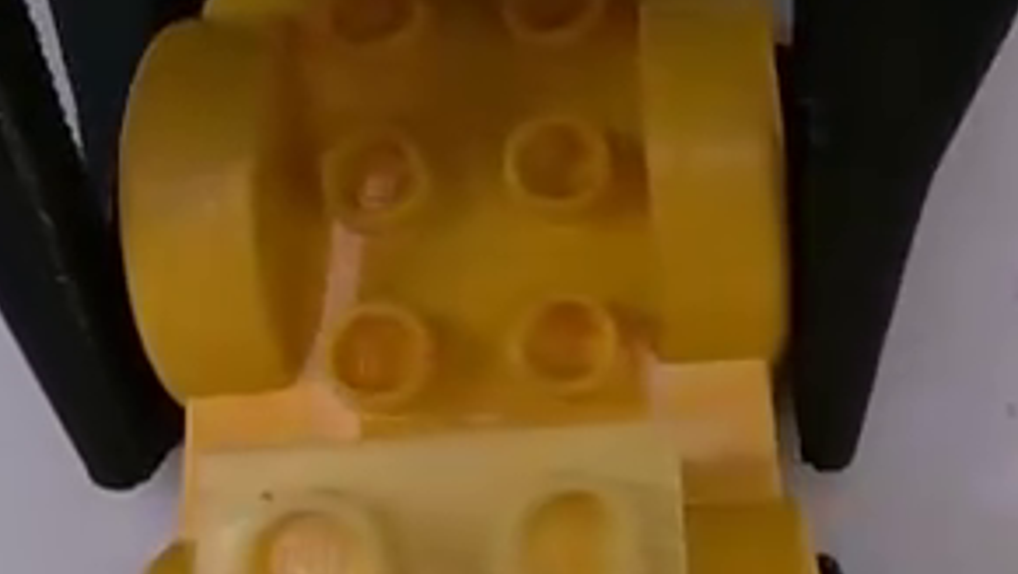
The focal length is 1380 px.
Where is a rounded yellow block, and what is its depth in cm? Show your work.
Position in the image: (225, 236)
Edge pixels: (196, 21), (245, 388)
Size in the image = √((245 - 196)² + (388 - 21)²) = 370 px
Real size ≈ 3.0 cm
Depth = focal length · real size / size in the image = 1380 · 3.0 / 370 = 11.2 cm
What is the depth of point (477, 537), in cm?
9.1
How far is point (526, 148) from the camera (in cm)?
11.1
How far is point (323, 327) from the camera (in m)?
0.113
